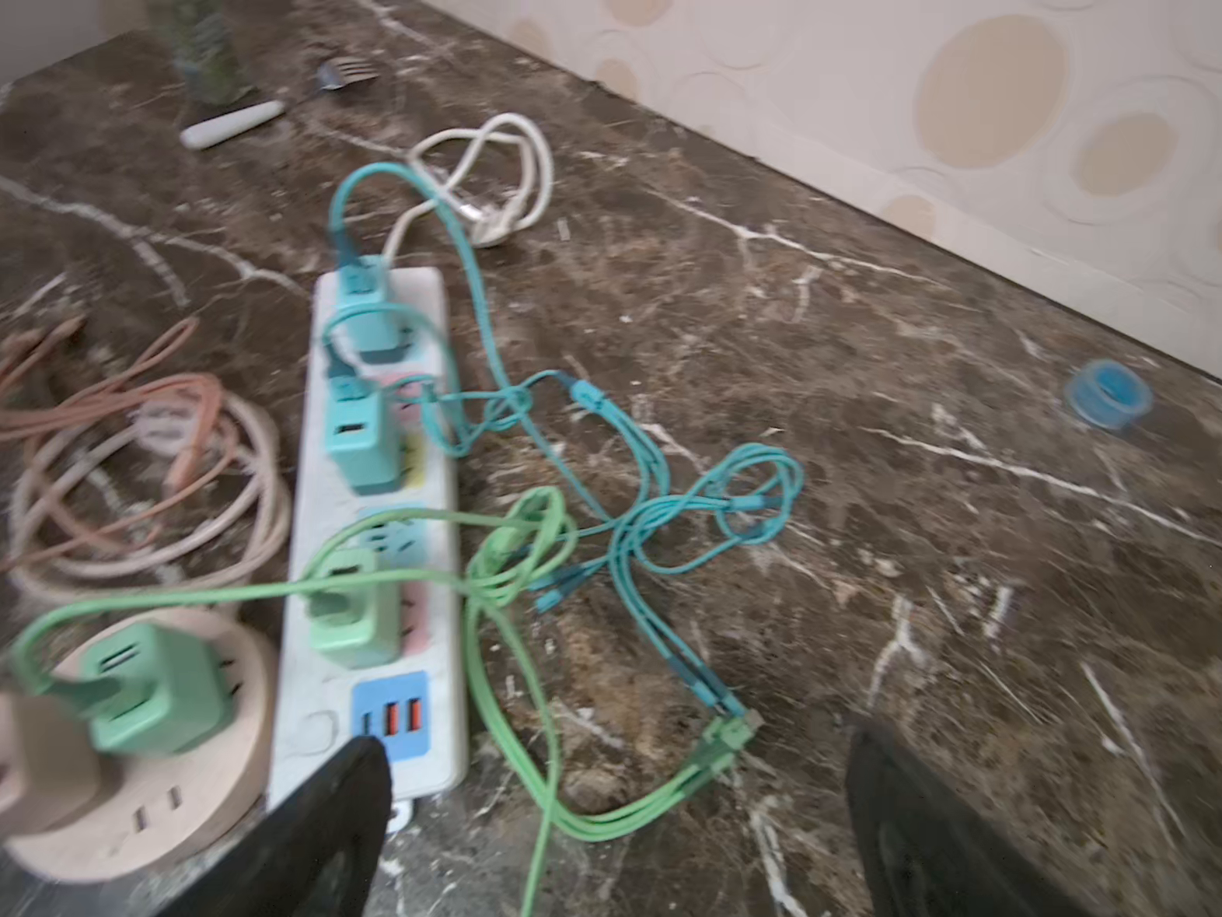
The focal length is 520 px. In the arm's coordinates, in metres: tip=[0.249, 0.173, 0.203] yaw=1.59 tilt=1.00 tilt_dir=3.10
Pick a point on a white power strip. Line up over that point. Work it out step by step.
White power strip: pixel (322, 691)
Where the gripper would land: (579, 778)
Error right in the picture ≈ -0.120 m
Error up in the picture ≈ 0.033 m
Picture right, in the arm's axes = (cos(yaw), sin(yaw)) = (cos(1.59), sin(1.59)) = (-0.019, 1.000)
Picture up, in the arm's axes = (-sin(yaw), cos(yaw)) = (-1.000, -0.019)
Move = error right × picture right + error up × picture up = -0.120 × (-0.019, 1.000) + 0.033 × (-1.000, -0.019) = (-0.031, -0.121) m
Goal = tip + move = (0.249, 0.173) + (-0.031, -0.121) = (0.218, 0.052) m
Length of the move = √((-0.031)² + (-0.121)²) = 0.125 m
Lined up before moving (within 0.02 m)? 0.125 ≥ 0.02, so no
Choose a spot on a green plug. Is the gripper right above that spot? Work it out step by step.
Green plug: pixel (166, 711)
Where the gripper would land: (579, 778)
Error right in the picture ≈ -0.158 m
Error up in the picture ≈ 0.021 m
Picture right, in the arm's axes = (cos(yaw), sin(yaw)) = (cos(1.59), sin(1.59)) = (-0.019, 1.000)
Picture up, in the arm's axes = (-sin(yaw), cos(yaw)) = (-1.000, -0.019)
Move = error right × picture right + error up × picture up = -0.158 × (-0.019, 1.000) + 0.021 × (-1.000, -0.019) = (-0.018, -0.158) m
Goal = tip + move = (0.249, 0.173) + (-0.018, -0.158) = (0.231, 0.015) m
Length of the move = √((-0.018)² + (-0.158)²) = 0.159 m
Lined up (within 0.02 m)? 0.159 ≥ 0.02, so no
